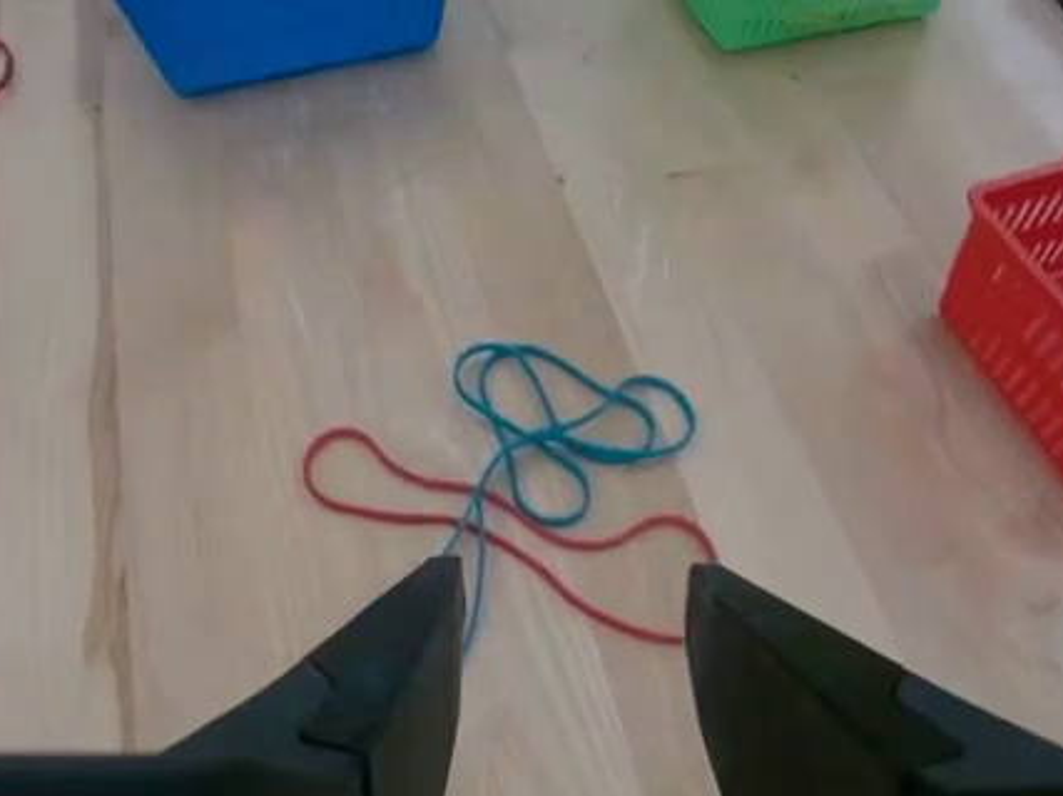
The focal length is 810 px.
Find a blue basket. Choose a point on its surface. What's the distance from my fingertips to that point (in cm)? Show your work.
Where the fingertips would meet: at (584, 587), depth ≈ 10.9 cm
Blue basket: at (222, 41), depth ≈ 34.4 cm
Forward = object depth - fingertip depth = 34.4 - 10.9 = 23.5 cm
Right of the fingertips ≈ -13.2 cm
Down from the fingertips ≈ -19.4 cm
Straight-line distance = √(forward² + right² + down²) = √(23.5² + (-13.2)² + (-19.4)²) = 33.2 cm
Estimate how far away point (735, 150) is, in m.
0.363
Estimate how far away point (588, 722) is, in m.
0.240
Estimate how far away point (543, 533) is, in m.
0.270
